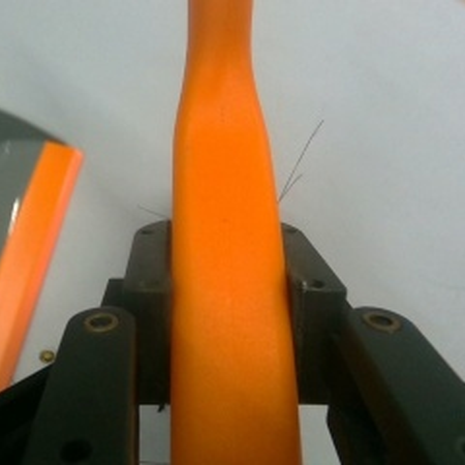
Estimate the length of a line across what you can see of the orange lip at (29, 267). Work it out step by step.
Actual span ≈ 1.8 cm
Edges: (0, 256), (45, 273)
Span in the image = sqrt((45 - 0)^2 + (273 - 256)^2) = 48 px
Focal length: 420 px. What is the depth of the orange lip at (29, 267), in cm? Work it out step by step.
Depth = focal length * actual span / span in the image = 420 * 1.8 / 48 = 15.8 cm
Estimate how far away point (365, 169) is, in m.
0.183
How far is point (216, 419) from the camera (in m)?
0.072
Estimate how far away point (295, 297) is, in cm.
7.9
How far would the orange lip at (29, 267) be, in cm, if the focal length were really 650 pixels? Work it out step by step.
Depth = focal length * actual span / span in the image = 650 * 1.8 / 48 = 24.4 cm
